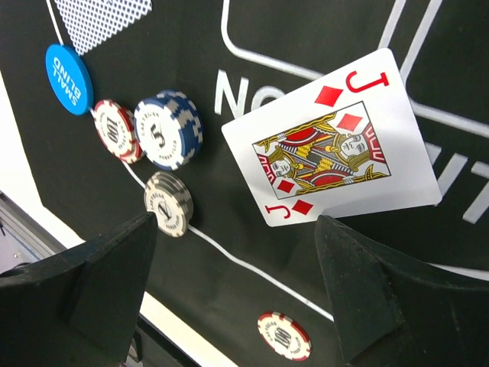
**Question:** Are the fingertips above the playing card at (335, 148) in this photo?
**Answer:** no

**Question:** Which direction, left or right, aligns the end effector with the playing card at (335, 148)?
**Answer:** right

